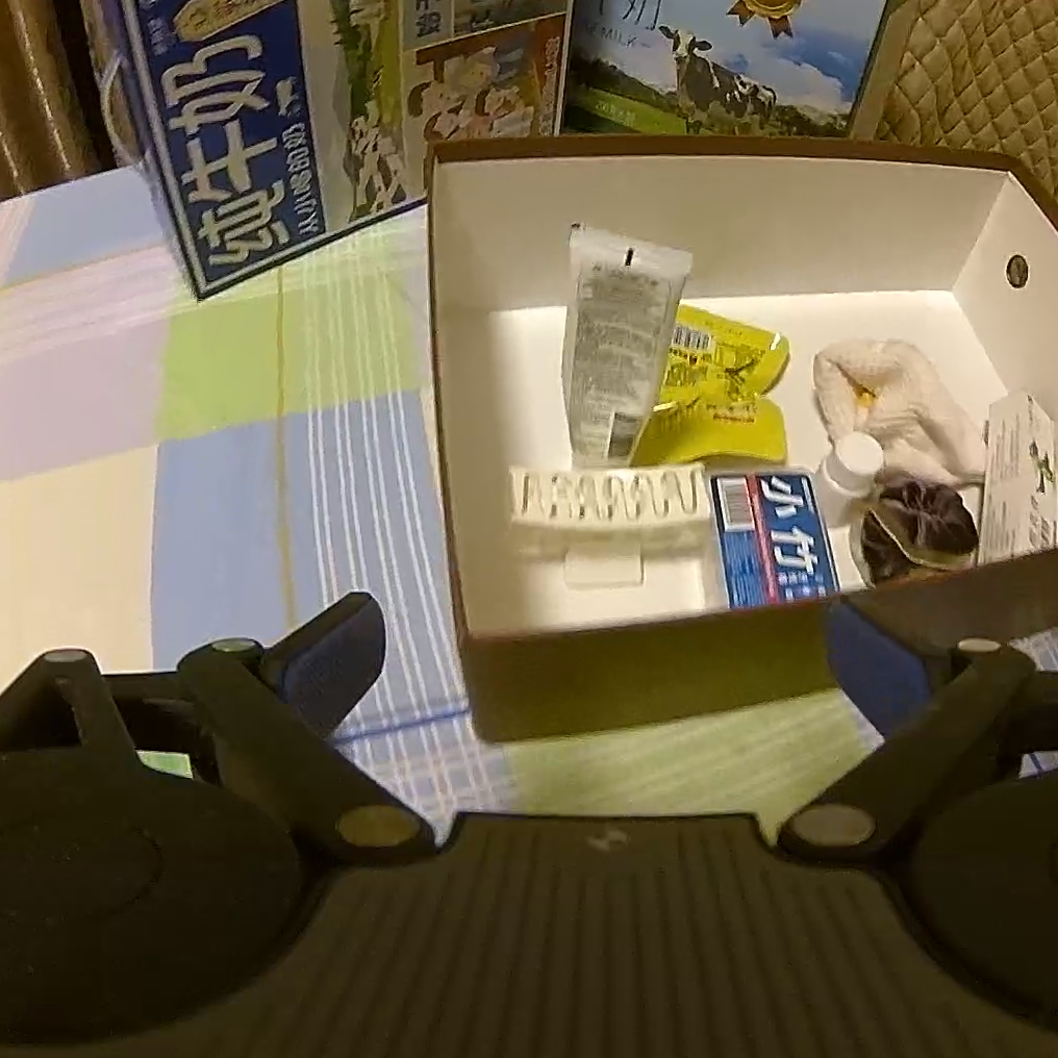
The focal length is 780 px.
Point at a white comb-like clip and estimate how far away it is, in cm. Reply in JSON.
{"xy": [606, 505], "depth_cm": 32.0}
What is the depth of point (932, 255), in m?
0.47
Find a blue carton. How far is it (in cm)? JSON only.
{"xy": [773, 552], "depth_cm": 32.8}
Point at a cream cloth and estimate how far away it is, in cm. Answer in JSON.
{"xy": [887, 406], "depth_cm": 37.1}
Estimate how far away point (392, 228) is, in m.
0.49
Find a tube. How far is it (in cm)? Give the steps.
Pixel: (622, 344)
Edges: (563, 347), (667, 352)
Span in the image = √((667 − 563)² + (352 − 347)²) = 104 px
Physical span ≈ 4.1 cm
Depth = focal length × physical span ÷ span in the image = 780 × 4.1 ÷ 104 = 30.7 cm
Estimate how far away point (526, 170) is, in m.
0.37
